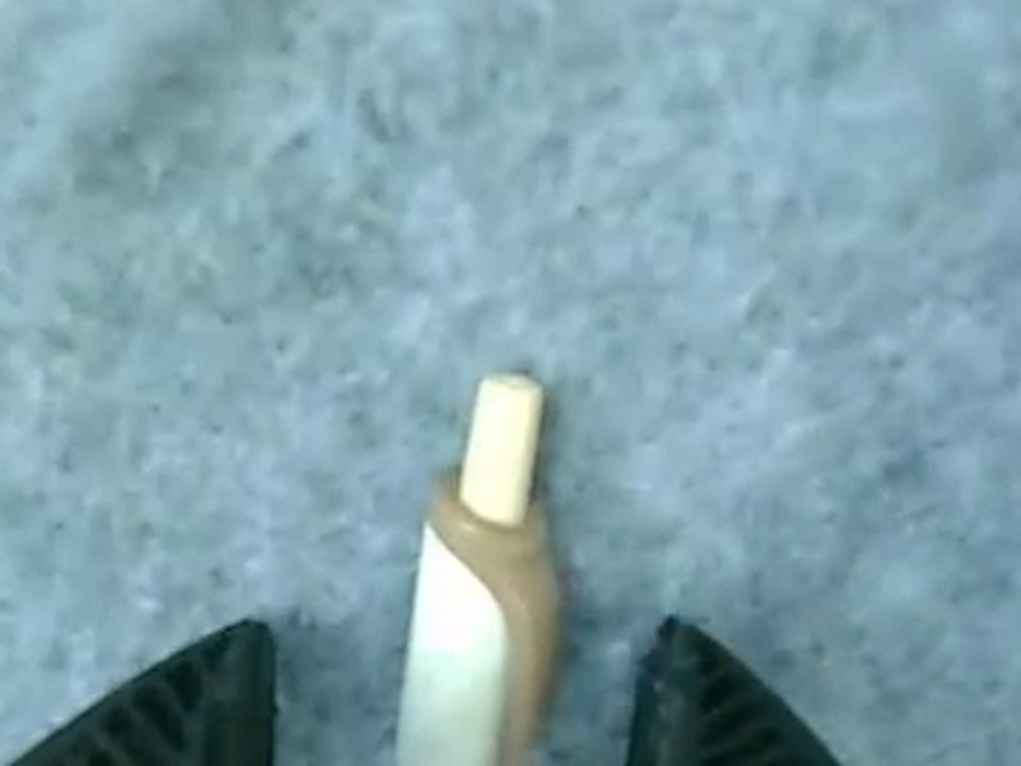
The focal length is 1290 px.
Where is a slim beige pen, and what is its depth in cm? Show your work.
Position in the image: (463, 710)
Opposite edges: (397, 735), (533, 754)
Apparent span = sqrt((533 - 397)**2 + (754 - 735)**2) = 137 px
Actual span ~ 1.3 cm
Distance from the camera = focal length * actual span / apparent span = 1290 * 1.3 / 137 = 12.2 cm
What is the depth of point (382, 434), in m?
0.111
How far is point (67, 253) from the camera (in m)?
0.103
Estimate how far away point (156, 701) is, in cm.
10.9
